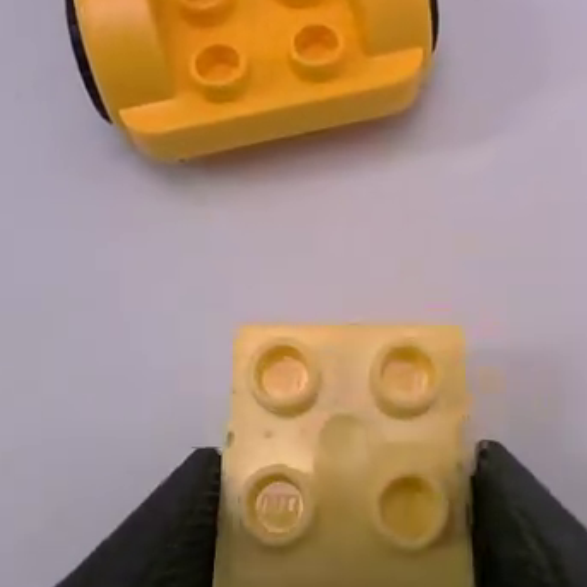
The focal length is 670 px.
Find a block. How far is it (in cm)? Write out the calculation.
Pixel: (344, 541)
Endpoints: (223, 482), (468, 482)
Apparent size = 468 - 223 = 245 px
True size ≈ 3.1 cm
Depth = focal length × true size / apparent size = 670 × 3.1 / 245 = 8.5 cm
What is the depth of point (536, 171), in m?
0.124
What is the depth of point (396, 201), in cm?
12.3
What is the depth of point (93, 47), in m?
0.105
